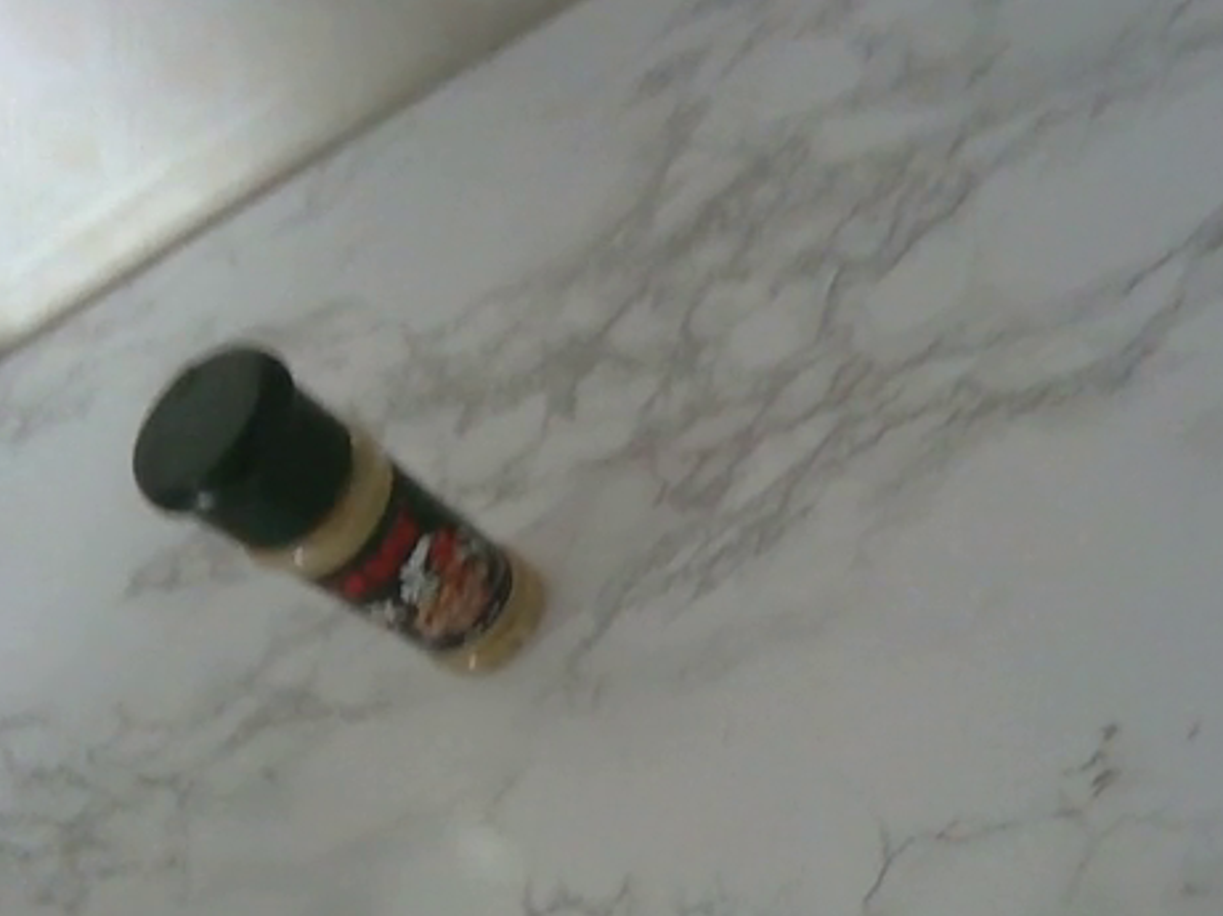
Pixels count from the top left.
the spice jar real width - 3 cm.
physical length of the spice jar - 11 cm.
